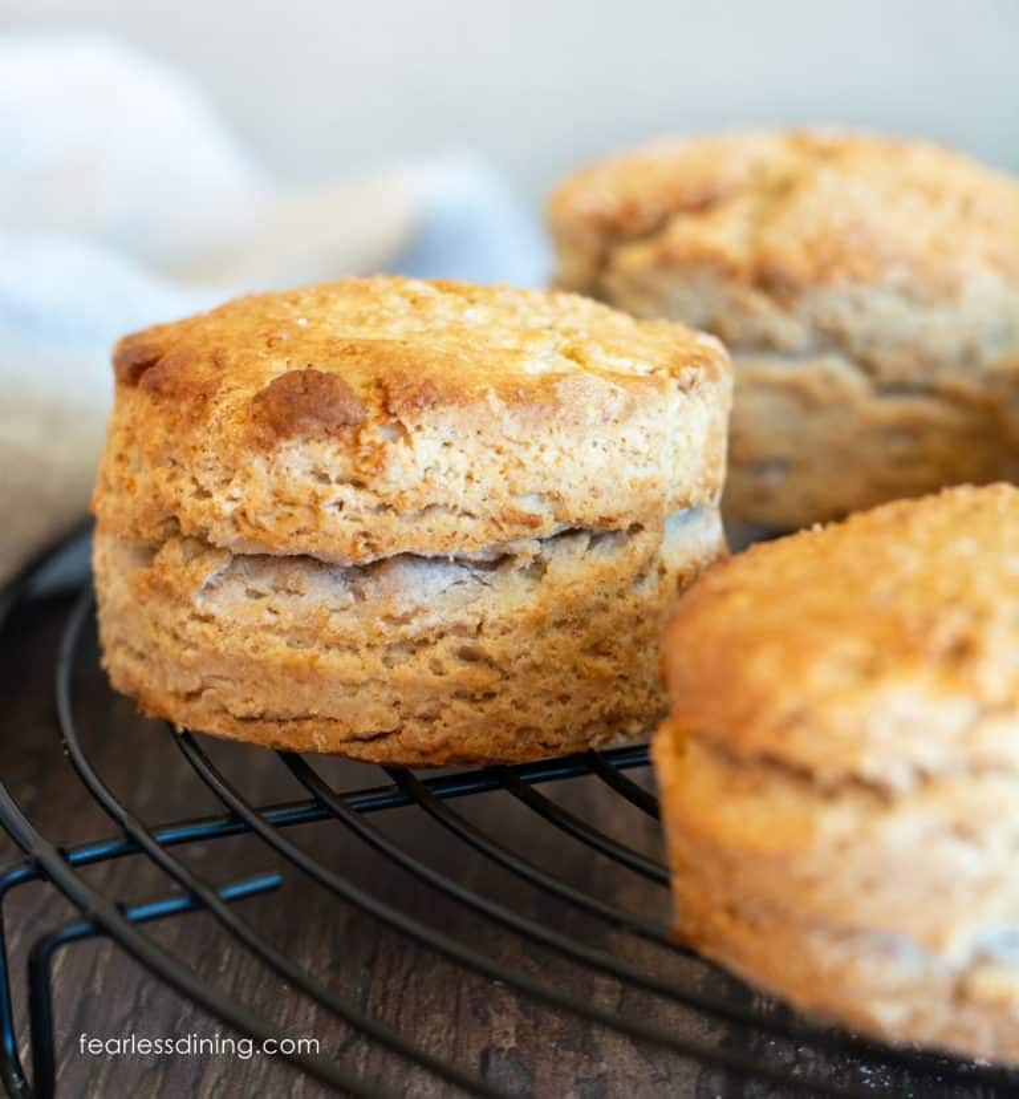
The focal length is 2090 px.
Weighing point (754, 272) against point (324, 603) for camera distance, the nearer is point (324, 603).
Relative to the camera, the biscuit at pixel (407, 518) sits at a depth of 20.9 cm.
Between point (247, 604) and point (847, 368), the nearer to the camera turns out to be point (247, 604).
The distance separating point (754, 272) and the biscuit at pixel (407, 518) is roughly 8.3 cm.
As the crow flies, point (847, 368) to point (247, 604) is 10.0 cm.
